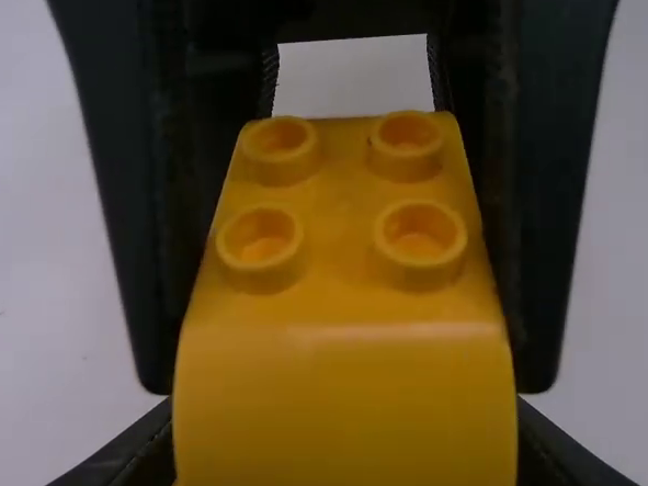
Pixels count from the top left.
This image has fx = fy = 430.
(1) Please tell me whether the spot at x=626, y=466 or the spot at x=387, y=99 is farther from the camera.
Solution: The spot at x=387, y=99.
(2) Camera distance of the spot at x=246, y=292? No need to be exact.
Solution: 2 inches.
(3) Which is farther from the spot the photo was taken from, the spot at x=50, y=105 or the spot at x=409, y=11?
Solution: The spot at x=50, y=105.
